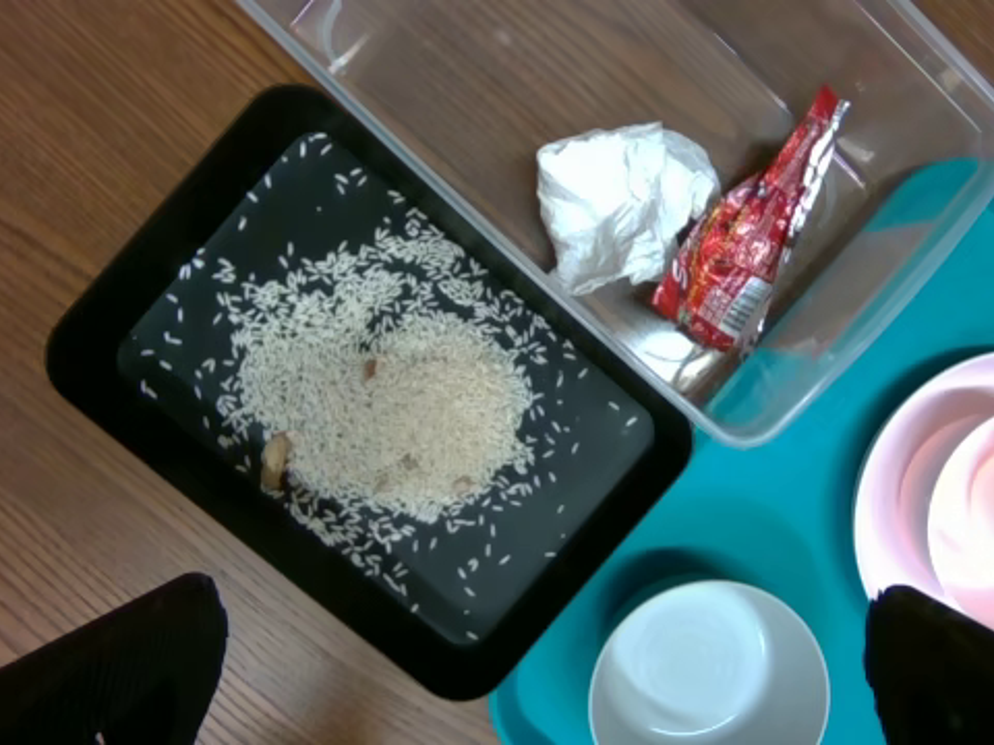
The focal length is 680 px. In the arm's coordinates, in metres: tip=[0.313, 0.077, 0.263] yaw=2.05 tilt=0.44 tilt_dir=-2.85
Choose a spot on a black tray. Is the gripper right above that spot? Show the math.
Black tray: pixel (456, 642)
Where the gripper would land: (503, 425)
Error right in the image ≈ -0.025 m
Error up in the image ≈ -0.119 m
Image right, in the arm's axes = (cos(yaw), sin(yaw)) = (cos(2.05), sin(2.05)) = (-0.461, 0.887)
Image up, in the arm's axes = (-sin(yaw), cos(yaw)) = (-0.887, -0.461)
Move = error right × image right + error up × image up = -0.025 × (-0.461, 0.887) + (-0.119) × (-0.887, -0.461) = (0.117, 0.033) m
Target = tip + move = (0.313, 0.077) + (0.117, 0.033) = (0.430, 0.110) m
Length of the move = √(0.117² + 0.033²) = 0.122 m
Lined up (within 0.02 m)? 0.122 ≥ 0.02, so no
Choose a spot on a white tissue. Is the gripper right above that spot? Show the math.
White tissue: pixel (626, 179)
Where the gripper would land: (503, 425)
Error right in the image ≈ 0.053 m
Error up in the image ≈ 0.119 m
Image right, in the arm's axes = (cos(yaw), sin(yaw)) = (cos(2.05), sin(2.05)) = (-0.461, 0.887)
Image up, in the arm's axes = (-sin(yaw), cos(yaw)) = (-0.887, -0.461)
Move = error right × image right + error up × image up = 0.053 × (-0.461, 0.887) + 0.119 × (-0.887, -0.461) = (-0.130, -0.008) m
Target = tip + move = (0.313, 0.077) + (-0.130, -0.008) = (0.183, 0.069) m
Length of the move = √((-0.130)² + (-0.008)²) = 0.130 m
Lined up (within 0.02 m)? 0.130 ≥ 0.02, so no
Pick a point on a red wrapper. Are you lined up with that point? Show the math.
Red wrapper: pixel (715, 290)
Where the gripper would land: (503, 425)
Error right in the image ≈ 0.101 m
Error up in the image ≈ 0.070 m
Image right, in the arm's axes = (cos(yaw), sin(yaw)) = (cos(2.05), sin(2.05)) = (-0.461, 0.887)
Image up, in the arm's axes = (-sin(yaw), cos(yaw)) = (-0.887, -0.461)
Move = error right × image right + error up × image up = 0.101 × (-0.461, 0.887) + 0.070 × (-0.887, -0.461) = (-0.109, 0.057) m
Target = tip + move = (0.313, 0.077) + (-0.109, 0.057) = (0.204, 0.134) m
Length of the move = √((-0.109)² + 0.057²) = 0.123 m
Lined up (within 0.02 m)? 0.123 ≥ 0.02, so no
